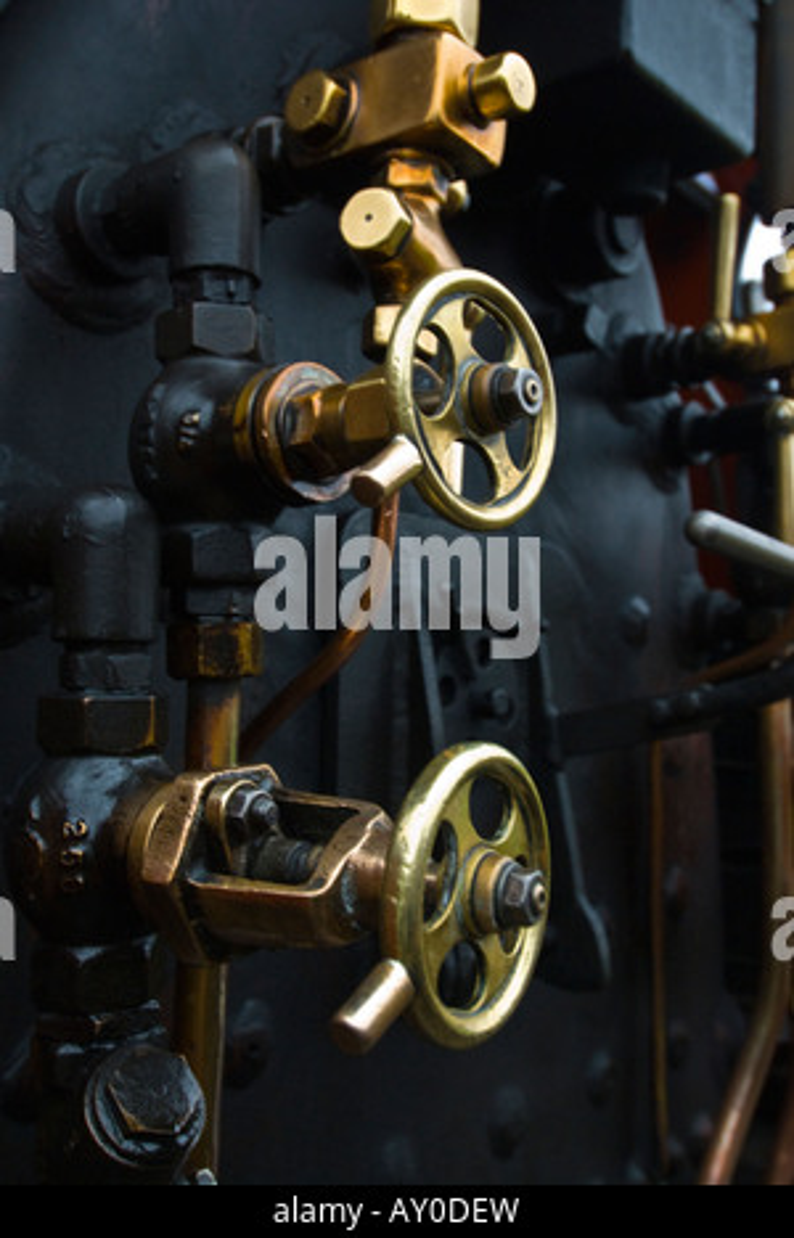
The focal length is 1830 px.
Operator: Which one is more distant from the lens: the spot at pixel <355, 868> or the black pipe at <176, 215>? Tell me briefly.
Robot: the black pipe at <176, 215>
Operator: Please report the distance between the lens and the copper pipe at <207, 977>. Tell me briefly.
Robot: 28.4 inches or so.
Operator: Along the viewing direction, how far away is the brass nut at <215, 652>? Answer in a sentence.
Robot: It's about 28.9 inches away.
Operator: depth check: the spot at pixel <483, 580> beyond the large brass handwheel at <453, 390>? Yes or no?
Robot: Yes.
